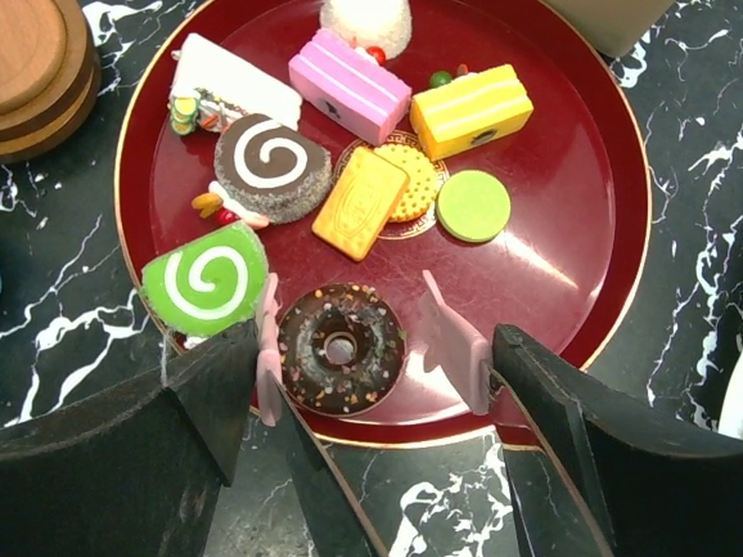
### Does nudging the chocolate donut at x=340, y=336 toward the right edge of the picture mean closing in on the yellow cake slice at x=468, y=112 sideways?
Yes

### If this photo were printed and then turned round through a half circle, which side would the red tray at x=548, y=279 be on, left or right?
Left

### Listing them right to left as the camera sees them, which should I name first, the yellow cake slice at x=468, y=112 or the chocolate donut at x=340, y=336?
The yellow cake slice

